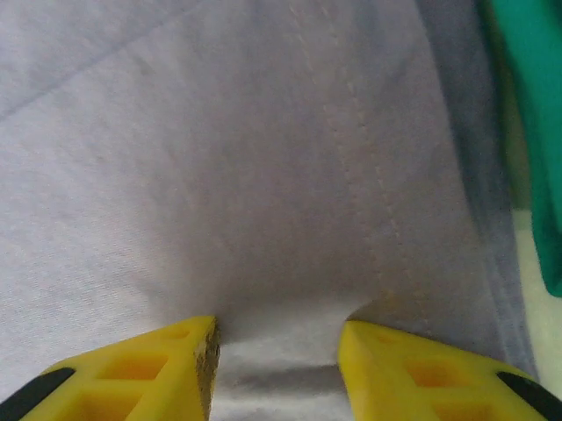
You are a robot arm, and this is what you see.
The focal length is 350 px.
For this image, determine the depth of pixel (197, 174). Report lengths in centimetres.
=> 9
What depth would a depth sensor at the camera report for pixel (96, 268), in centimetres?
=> 10
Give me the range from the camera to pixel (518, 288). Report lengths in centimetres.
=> 8
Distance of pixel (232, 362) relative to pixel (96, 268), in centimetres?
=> 5
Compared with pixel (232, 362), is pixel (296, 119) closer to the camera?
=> yes
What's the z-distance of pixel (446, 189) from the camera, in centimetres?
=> 7
